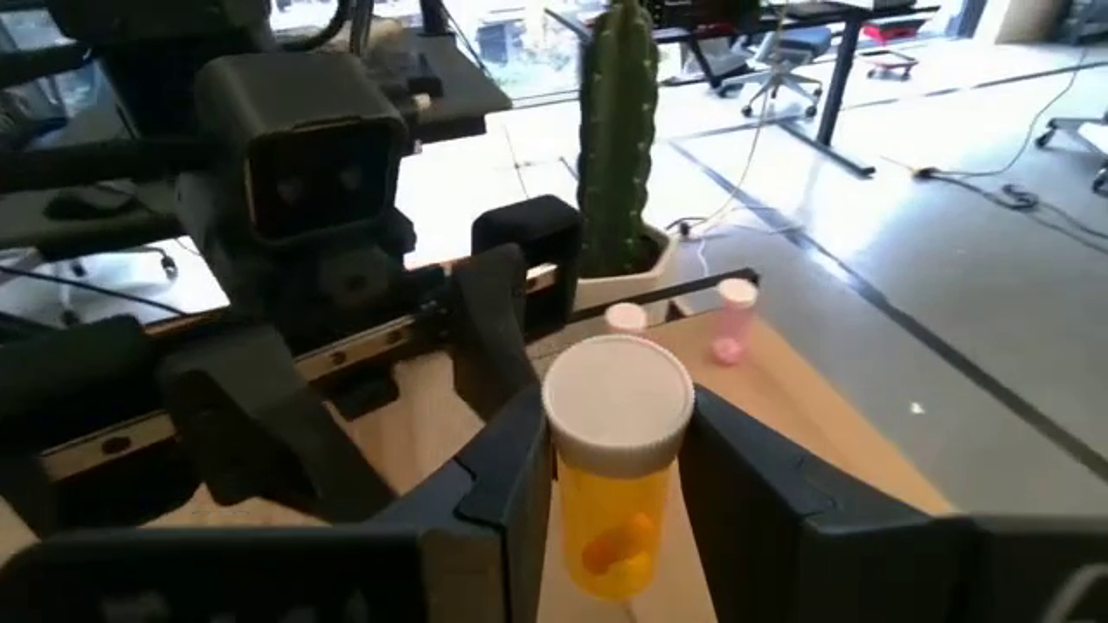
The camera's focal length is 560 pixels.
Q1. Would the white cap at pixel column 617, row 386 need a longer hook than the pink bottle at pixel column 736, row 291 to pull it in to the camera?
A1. no

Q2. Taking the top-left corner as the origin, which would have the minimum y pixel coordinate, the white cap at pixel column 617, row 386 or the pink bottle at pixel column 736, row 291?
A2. the pink bottle

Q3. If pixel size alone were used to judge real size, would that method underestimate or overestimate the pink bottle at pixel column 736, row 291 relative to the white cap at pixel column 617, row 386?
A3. underestimate

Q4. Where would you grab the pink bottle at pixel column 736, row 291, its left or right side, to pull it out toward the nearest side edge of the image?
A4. right

